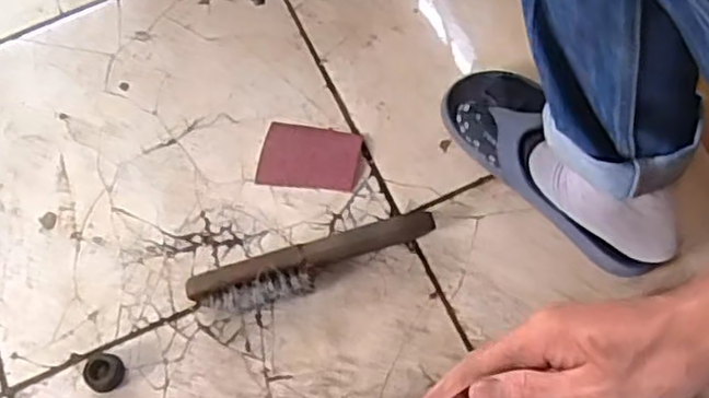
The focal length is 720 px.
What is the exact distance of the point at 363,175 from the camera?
726mm

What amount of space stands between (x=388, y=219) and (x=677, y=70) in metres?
0.304

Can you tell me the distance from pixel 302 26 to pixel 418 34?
13.0 centimetres

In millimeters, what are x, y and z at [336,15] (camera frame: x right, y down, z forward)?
(-20, -205, 806)

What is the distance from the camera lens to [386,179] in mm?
726

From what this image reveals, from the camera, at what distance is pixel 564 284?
67.2cm

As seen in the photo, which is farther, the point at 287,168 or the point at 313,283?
the point at 287,168

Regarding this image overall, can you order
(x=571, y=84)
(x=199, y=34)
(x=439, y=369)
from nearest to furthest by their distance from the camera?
(x=571, y=84), (x=439, y=369), (x=199, y=34)

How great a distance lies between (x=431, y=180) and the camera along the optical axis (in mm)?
724

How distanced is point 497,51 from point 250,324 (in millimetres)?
385

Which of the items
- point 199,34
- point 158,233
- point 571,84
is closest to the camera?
point 571,84

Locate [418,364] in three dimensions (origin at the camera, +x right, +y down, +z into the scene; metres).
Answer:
(0.057, 0.149, 0.647)

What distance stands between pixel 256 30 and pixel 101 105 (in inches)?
7.48

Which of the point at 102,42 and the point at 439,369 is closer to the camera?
the point at 439,369

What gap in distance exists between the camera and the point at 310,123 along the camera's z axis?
0.757m

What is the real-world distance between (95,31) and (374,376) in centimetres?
50.5

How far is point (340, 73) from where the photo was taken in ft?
2.547

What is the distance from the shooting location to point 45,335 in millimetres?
683

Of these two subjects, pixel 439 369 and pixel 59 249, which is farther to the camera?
pixel 59 249

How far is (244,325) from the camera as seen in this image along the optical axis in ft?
2.221

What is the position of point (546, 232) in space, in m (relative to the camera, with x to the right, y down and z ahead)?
(0.184, 0.032, 0.692)

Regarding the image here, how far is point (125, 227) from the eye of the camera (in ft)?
2.382

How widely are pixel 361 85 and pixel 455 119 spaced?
0.117m
